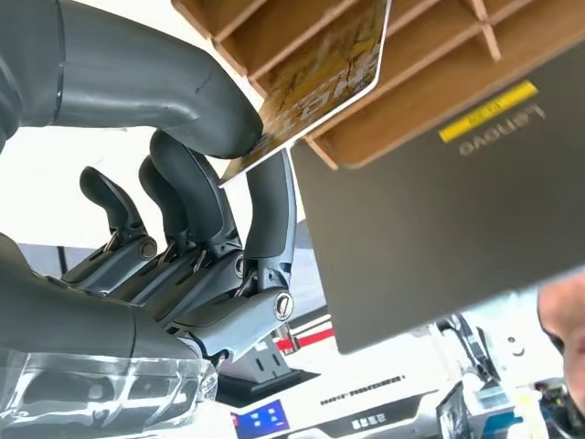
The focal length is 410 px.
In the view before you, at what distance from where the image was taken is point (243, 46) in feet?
0.688

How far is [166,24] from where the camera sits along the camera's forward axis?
269 millimetres

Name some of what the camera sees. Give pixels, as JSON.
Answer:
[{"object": "card", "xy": [322, 77]}]

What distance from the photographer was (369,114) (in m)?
0.253

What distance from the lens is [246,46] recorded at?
0.209 meters

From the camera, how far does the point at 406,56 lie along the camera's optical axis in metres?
0.222

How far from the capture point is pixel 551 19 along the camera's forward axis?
22.3 cm

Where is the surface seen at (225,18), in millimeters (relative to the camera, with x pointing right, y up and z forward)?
(-32, 95, 190)

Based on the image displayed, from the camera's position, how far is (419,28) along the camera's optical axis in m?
0.220

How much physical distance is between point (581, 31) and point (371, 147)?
0.117 m

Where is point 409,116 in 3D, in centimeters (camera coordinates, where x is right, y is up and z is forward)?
(6.8, 6.1, 24.8)

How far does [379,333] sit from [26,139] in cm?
30.1

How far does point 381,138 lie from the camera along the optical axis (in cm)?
25.4
